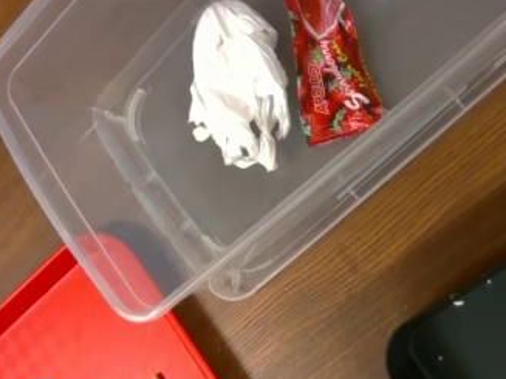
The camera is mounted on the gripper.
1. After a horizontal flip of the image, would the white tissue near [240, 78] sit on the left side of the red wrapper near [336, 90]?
no
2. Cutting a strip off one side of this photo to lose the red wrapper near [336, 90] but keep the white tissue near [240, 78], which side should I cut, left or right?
right
